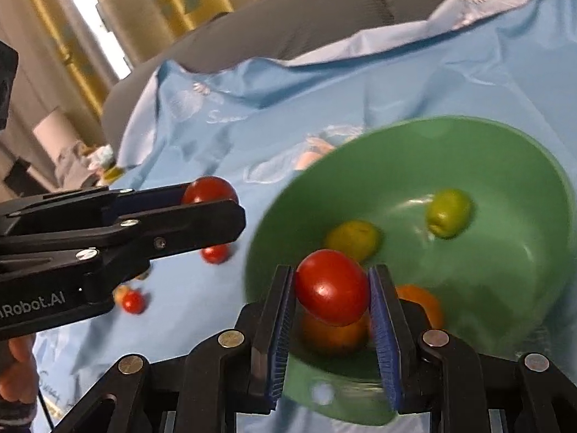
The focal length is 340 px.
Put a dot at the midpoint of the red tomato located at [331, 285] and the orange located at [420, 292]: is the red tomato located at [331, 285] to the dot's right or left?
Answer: left
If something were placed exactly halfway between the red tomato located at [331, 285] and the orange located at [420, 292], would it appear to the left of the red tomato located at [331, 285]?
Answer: no
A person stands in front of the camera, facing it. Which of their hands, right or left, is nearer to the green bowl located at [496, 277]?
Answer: left
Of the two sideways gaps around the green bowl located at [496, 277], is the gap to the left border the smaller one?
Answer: no
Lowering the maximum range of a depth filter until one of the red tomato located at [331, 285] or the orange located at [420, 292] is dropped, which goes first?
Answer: the orange
